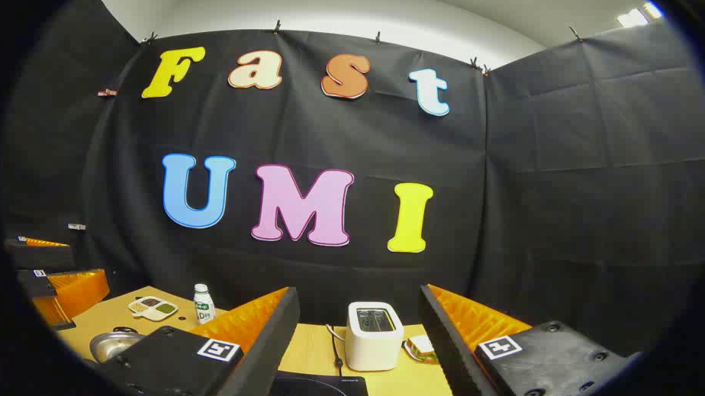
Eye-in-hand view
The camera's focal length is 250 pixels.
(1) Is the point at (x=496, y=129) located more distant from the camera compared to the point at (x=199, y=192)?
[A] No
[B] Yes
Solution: B
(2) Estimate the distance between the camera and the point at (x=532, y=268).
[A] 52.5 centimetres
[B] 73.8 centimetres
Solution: B
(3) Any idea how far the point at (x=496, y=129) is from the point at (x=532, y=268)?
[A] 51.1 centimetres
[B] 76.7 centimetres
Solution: B
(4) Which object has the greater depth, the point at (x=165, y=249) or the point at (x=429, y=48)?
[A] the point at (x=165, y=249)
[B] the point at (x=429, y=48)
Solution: B
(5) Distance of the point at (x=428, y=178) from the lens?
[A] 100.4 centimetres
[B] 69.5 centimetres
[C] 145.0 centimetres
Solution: A
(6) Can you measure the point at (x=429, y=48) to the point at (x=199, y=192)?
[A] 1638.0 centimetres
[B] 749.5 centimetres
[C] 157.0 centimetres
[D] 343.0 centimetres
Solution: C
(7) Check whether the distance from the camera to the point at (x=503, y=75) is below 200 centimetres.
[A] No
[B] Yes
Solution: B
